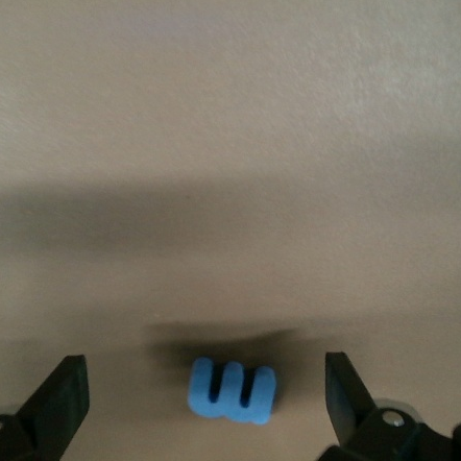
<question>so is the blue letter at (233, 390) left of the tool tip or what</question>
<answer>no</answer>
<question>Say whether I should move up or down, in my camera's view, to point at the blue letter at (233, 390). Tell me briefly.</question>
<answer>Camera frame says down.</answer>
